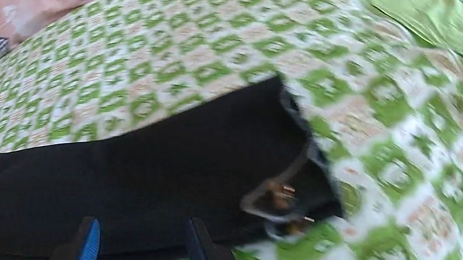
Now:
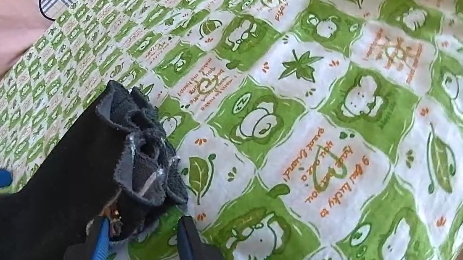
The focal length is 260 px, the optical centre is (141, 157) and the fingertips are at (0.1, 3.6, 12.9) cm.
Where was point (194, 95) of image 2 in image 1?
[344, 127]
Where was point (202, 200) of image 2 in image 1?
[353, 221]
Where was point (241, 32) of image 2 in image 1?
[386, 91]
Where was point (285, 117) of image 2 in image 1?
[413, 179]
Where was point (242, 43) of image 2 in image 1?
[385, 102]
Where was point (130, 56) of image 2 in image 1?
[258, 51]
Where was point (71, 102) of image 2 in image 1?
[169, 67]
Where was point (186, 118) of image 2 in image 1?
[337, 144]
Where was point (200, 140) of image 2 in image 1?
[350, 170]
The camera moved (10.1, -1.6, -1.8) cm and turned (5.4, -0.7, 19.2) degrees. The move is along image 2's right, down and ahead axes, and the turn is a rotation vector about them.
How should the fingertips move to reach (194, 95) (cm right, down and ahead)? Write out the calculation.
Match in image 1: (344, 127)
Lens distortion: too large to triangulate
Depth by eye ≈ 16.1 cm
Right of the camera ≈ 3.4 cm
Down from the camera ≈ -4.0 cm
From the fingertips = (right, down, depth) - fingertips = (3.4, -4.0, 16.1) - (0.1, 3.6, 12.9) = (3.3, -7.6, 3.2) cm
Between the fingers? no
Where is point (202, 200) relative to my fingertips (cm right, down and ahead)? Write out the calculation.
Match in image 1: (353, 221)
Lens distortion: too large to triangulate
Depth by eye ≈ 12.1 cm
Right of the camera = (x - centre x) * depth / focal length = (202 - 141) * 12.1 / 260 = 2.8 cm
Down from the camera = (y - centre y) * depth / focal length = (200 - 157) * 12.1 / 260 = 2.0 cm
From the fingertips = (right, down, depth) - fingertips = (2.8, 2.0, 12.1) - (0.1, 3.6, 12.9) = (2.7, -1.6, -0.8) cm
Between the fingers? maybe
